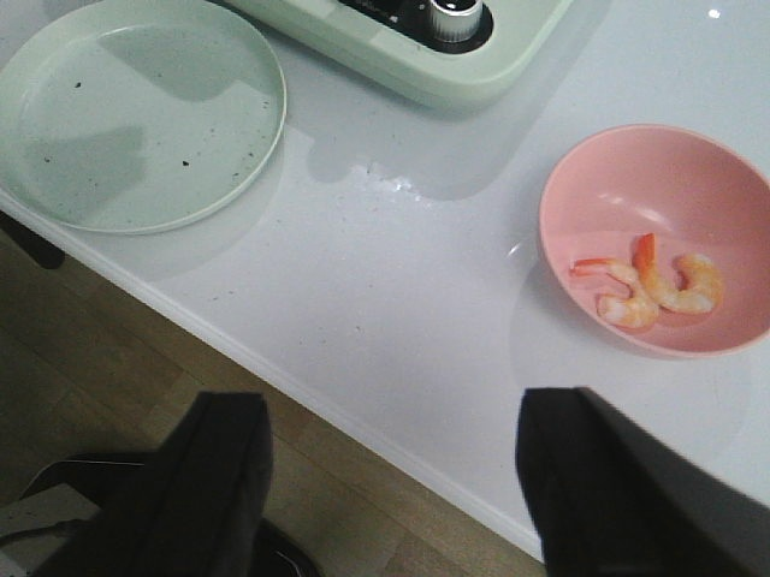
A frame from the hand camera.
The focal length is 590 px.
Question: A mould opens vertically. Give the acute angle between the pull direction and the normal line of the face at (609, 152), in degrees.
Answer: approximately 61 deg

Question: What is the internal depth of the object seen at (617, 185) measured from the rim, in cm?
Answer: approximately 5.0 centimetres

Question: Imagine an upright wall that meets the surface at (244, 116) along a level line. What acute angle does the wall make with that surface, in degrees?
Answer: approximately 89 deg

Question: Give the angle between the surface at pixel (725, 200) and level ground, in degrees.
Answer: approximately 67 deg

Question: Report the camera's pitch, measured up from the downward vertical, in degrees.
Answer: approximately 22 deg

